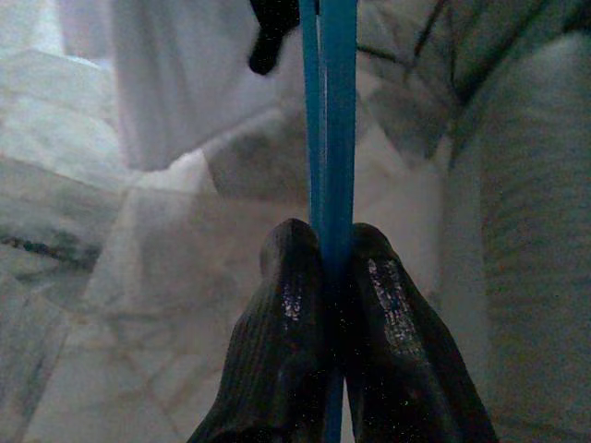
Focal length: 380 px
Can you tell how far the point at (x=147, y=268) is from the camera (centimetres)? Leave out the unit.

71.1

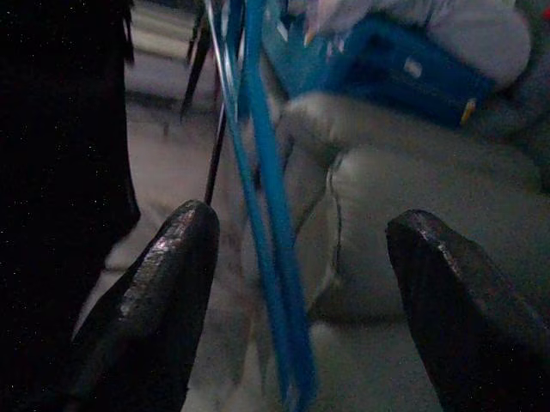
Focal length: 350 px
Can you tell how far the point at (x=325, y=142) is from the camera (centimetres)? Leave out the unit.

57.7

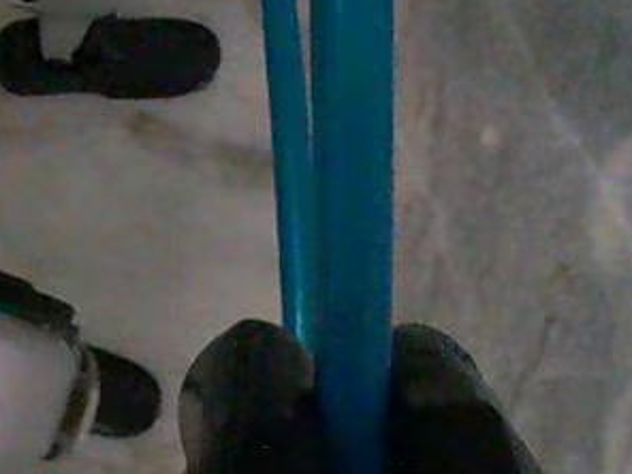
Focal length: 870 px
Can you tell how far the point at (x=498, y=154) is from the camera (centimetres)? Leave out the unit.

79.3

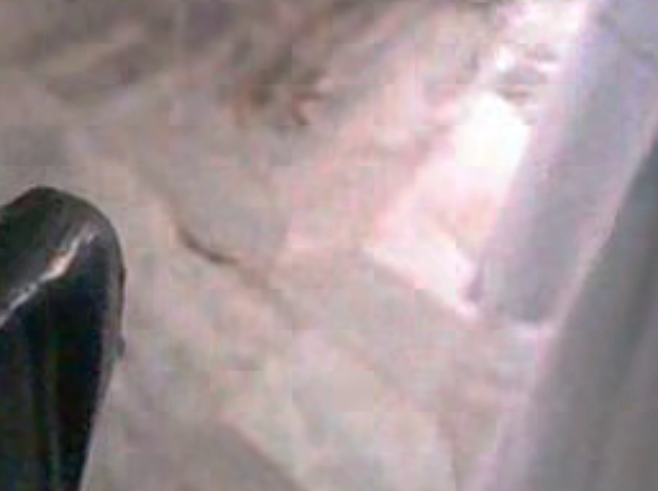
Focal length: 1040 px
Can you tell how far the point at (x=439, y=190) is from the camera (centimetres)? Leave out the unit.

128.1

